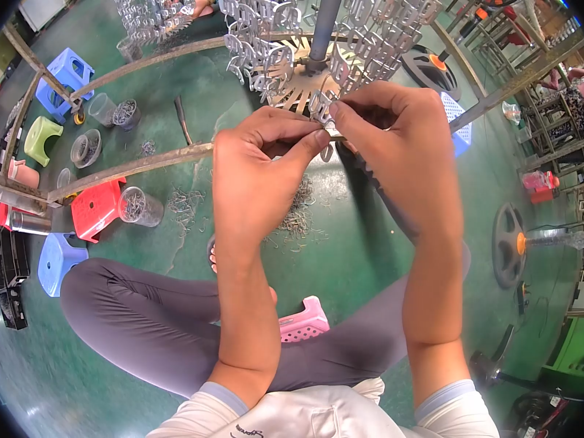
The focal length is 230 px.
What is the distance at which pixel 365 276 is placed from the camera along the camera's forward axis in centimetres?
71.0

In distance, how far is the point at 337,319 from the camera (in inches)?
26.58

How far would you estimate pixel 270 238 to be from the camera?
2.214 ft

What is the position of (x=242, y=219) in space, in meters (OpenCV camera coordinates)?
(-0.039, 0.000, 0.172)

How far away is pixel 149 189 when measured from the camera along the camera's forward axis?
2.129ft

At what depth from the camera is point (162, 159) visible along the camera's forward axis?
20.37 inches

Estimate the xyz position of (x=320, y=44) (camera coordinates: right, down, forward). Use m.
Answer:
(0.042, -0.254, 0.251)

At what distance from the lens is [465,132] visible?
0.69 metres

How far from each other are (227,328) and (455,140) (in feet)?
3.27

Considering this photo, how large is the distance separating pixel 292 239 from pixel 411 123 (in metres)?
0.58

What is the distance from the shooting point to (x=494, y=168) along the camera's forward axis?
0.93m

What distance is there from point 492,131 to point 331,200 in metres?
1.28

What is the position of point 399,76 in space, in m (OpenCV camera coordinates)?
(0.537, -0.704, 0.857)

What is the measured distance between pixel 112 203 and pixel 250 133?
654 millimetres

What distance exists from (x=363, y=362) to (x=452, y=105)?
1.01 metres

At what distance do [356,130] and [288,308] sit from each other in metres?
0.62

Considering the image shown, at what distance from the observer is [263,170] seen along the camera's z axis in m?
0.17

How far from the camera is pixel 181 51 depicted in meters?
0.57
